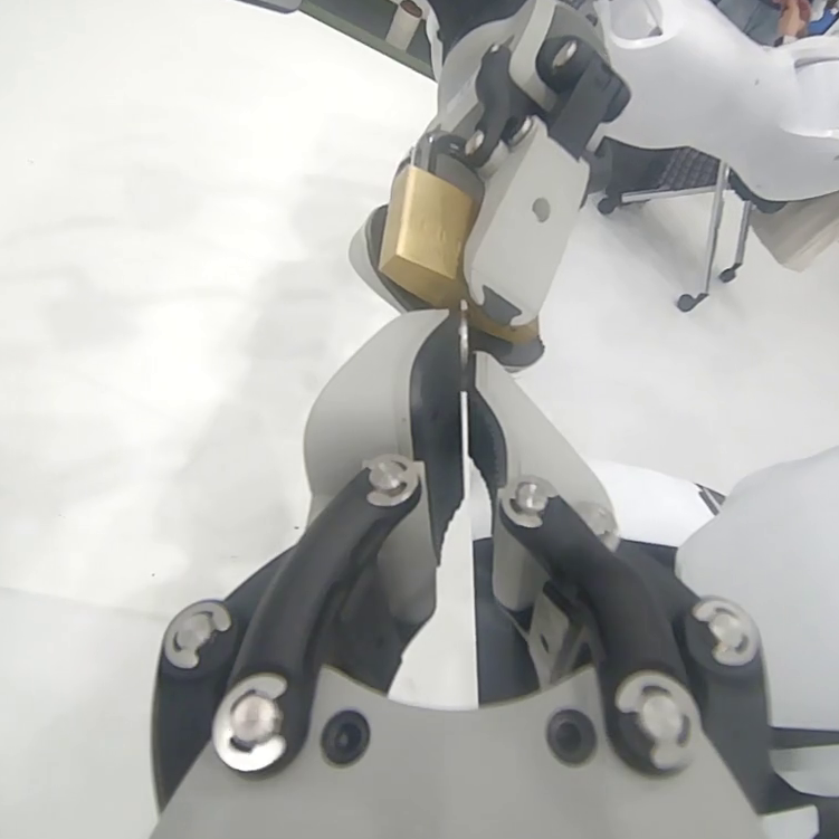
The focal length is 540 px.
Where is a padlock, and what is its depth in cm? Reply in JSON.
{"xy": [429, 229], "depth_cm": 12.5}
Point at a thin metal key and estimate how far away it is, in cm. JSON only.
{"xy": [465, 337], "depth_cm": 12.7}
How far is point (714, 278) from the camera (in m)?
2.279
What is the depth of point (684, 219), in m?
2.475
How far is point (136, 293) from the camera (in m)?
0.294
